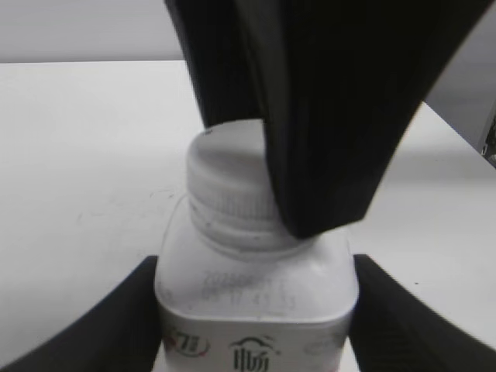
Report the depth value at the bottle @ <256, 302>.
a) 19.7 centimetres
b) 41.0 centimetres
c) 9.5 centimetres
c
